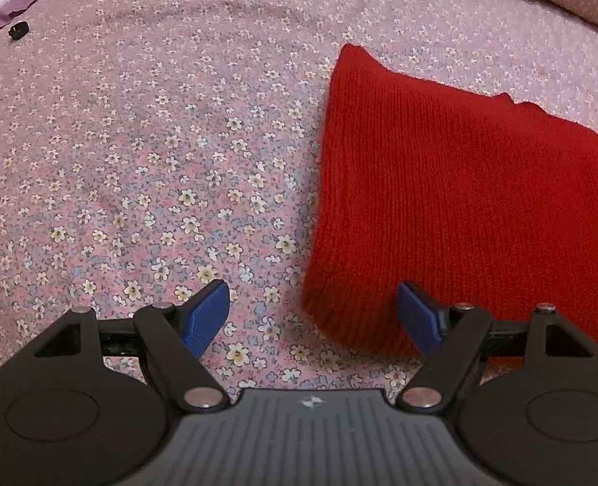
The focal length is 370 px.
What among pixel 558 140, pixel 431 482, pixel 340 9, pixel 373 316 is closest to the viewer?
pixel 431 482

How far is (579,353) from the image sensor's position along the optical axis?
6.9cm

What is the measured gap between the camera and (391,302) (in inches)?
6.38

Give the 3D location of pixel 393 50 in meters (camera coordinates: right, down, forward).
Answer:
(0.093, -0.188, 0.321)

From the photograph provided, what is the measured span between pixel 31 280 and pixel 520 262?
0.949 feet

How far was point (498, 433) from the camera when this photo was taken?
0.050 m

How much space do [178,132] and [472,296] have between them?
0.716 feet

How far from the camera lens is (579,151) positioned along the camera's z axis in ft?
0.737

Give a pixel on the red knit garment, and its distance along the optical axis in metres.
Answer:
[486, 197], 0.193 metres

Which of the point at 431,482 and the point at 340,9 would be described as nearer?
the point at 431,482

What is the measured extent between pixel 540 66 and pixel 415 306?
39.2 cm

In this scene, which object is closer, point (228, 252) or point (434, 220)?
point (434, 220)

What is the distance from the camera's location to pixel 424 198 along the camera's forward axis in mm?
190

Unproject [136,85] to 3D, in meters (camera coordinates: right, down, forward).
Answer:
(-0.143, -0.132, 0.278)

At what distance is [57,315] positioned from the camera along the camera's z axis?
0.606ft

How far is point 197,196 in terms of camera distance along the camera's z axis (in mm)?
228

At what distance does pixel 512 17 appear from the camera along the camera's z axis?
39.0cm

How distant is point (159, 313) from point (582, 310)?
0.660ft

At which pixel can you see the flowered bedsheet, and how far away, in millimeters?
(156, 148), 244 millimeters
